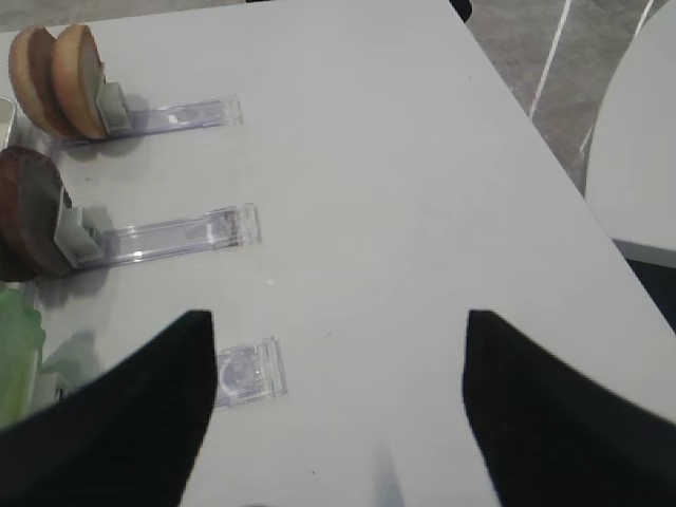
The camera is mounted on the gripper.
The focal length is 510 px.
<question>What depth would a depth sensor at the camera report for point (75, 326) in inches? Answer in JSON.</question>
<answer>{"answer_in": 14.3}</answer>
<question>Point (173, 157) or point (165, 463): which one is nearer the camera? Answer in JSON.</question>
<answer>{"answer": "point (165, 463)"}</answer>
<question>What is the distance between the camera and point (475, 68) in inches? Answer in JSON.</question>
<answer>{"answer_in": 21.5}</answer>
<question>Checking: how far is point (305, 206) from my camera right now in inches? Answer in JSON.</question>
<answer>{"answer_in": 16.9}</answer>
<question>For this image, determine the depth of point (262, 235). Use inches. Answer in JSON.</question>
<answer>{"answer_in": 16.2}</answer>
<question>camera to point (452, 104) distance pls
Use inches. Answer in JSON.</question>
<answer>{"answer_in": 20.0}</answer>
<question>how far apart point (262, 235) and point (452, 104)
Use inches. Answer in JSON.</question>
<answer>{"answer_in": 9.3}</answer>
